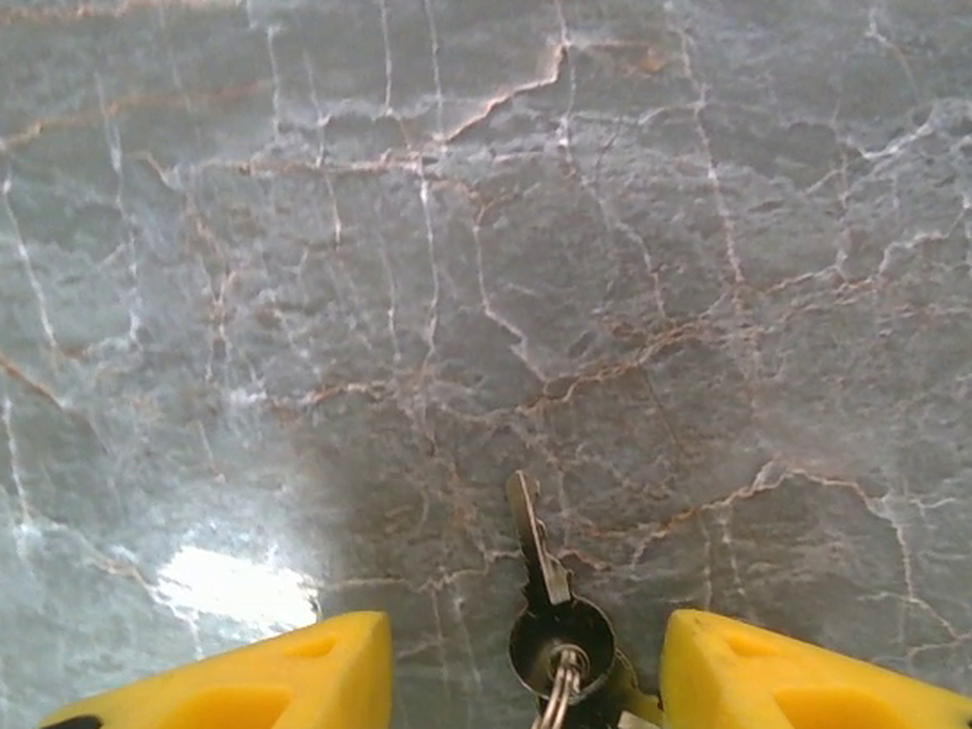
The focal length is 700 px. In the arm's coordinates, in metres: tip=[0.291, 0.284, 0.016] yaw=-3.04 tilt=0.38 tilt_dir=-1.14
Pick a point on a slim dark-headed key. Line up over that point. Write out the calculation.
Slim dark-headed key: at (544, 599)
Where the gripper would land: (531, 644)
Error right in the image ≈ 0.002 m
Error up in the image ≈ 0.006 m
Image right, in the arm's axes = (cos(yaw), sin(yaw)) = (cos(-3.04), sin(-3.04)) = (-0.995, -0.101)
Image up, in the arm's axes = (-sin(yaw), cos(yaw)) = (0.101, -0.995)
Move = error right · image right + error up · image up = 0.002 · (-0.995, -0.101) + 0.006 · (0.101, -0.995) = (-0.001, -0.006) m
New position = tip + move = (0.291, 0.284) + (-0.001, -0.006) = (0.290, 0.278) m
Length of the move = √((-0.001)² + (-0.006)²) = 0.006 m
Lined up already (within 0.02 m)? 0.006 < 0.02, so yes
